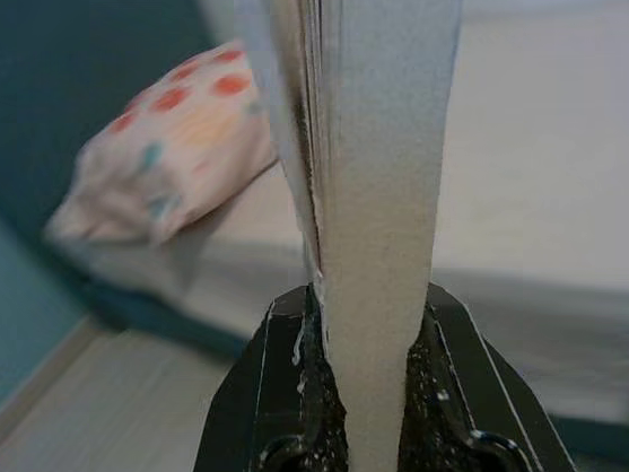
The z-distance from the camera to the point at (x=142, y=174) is 77.1 cm.
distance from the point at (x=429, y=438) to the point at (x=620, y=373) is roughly 57.6 cm
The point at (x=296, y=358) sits 6.7 cm from the camera.
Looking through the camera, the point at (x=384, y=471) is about 7.6 cm away.
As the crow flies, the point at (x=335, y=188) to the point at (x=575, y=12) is 113.9 cm.
